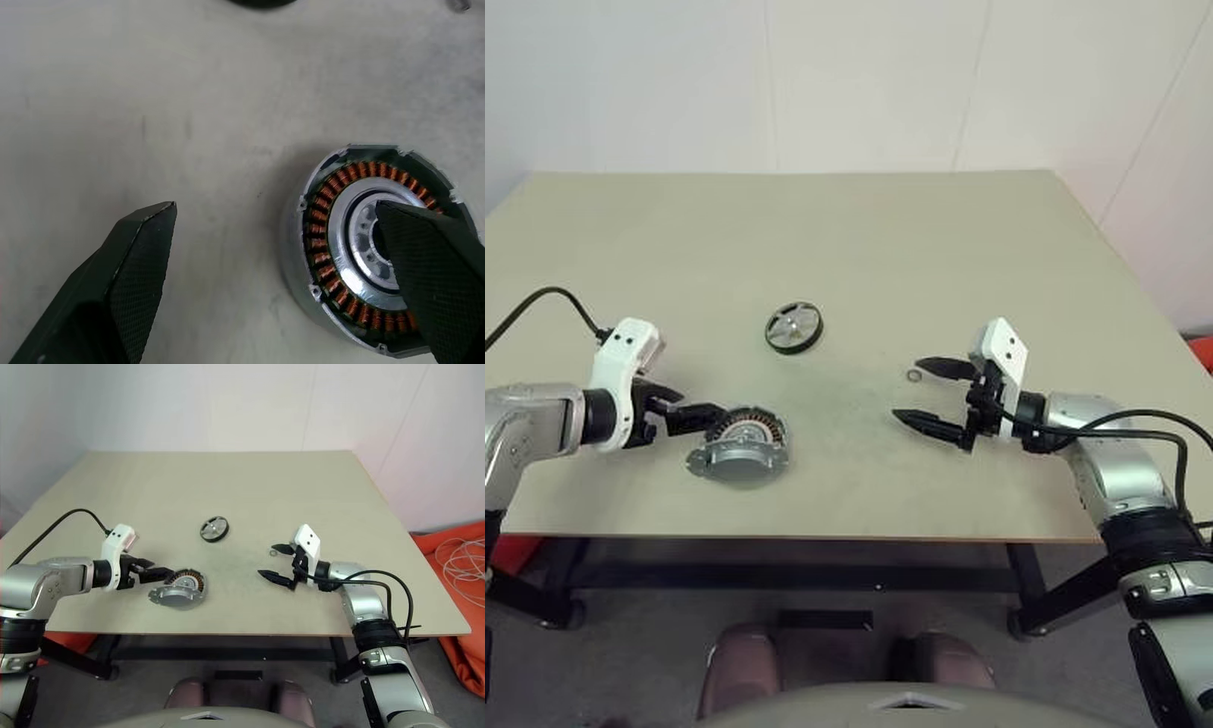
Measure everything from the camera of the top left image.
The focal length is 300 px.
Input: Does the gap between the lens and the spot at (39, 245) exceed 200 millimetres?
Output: No.
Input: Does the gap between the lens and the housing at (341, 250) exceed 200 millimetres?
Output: No.
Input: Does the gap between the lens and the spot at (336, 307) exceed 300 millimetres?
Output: No.
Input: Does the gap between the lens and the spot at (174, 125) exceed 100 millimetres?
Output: Yes.
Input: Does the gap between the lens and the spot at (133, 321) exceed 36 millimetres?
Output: Yes.
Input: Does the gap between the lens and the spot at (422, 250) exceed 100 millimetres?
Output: No.
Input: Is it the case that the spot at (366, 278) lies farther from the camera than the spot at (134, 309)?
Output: Yes.
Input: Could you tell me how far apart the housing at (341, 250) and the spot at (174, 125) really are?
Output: 98 millimetres
